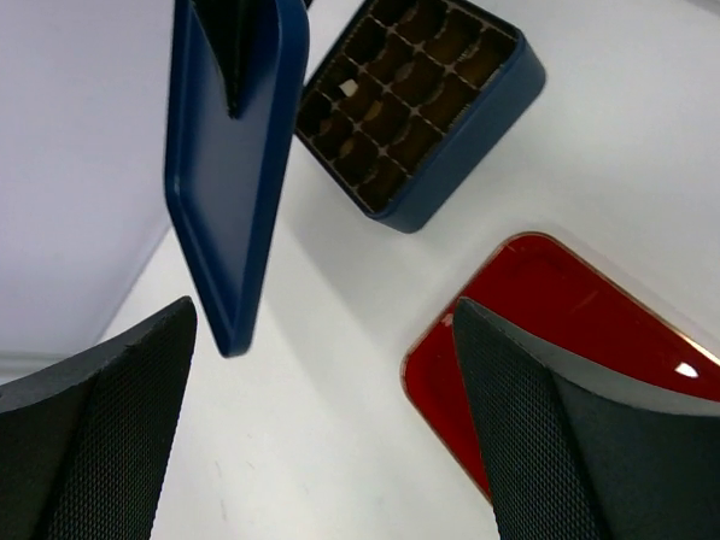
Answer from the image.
### Which way do you shift the gripper sideways to widen the gap between it and the blue lid?
Right.

### Is the blue box at pixel (426, 78) to the right of the robot's fingers?
Yes.

### To end up at the red tray at pixel (533, 281), should the blue lid be nudged left or right?
Right.

### If we drive the gripper forward 2 inches, do the fingertips stop short of the point where they'd be even with the red tray at pixel (533, 281)?
Yes.

### With a forward move of 20 inches, do the fingertips end up short of where they'd be level with the blue box at pixel (426, 78)?
No.

### Ignoring left and right, is the red tray at pixel (533, 281) up or down from the blue box at pixel (426, 78) in the picture?
Down.

### If the blue lid were pushed to the blue box at pixel (426, 78), would it move closer to the viewer or farther from the viewer?
Farther.

